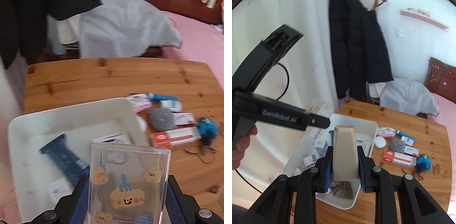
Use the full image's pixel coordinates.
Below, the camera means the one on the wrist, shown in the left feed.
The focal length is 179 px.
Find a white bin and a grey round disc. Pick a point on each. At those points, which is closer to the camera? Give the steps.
White bin: pixel (21, 126), depth ≈ 30.2 cm
Grey round disc: pixel (162, 118), depth ≈ 42.0 cm
Depths: 30.2 < 42.0
Closer to the camera: white bin
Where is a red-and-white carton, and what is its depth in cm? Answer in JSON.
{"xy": [176, 138], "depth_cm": 41.1}
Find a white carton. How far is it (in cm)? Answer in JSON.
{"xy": [115, 138], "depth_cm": 36.6}
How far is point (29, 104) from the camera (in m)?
0.39
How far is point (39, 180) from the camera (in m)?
0.32
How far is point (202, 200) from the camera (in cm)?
38.7
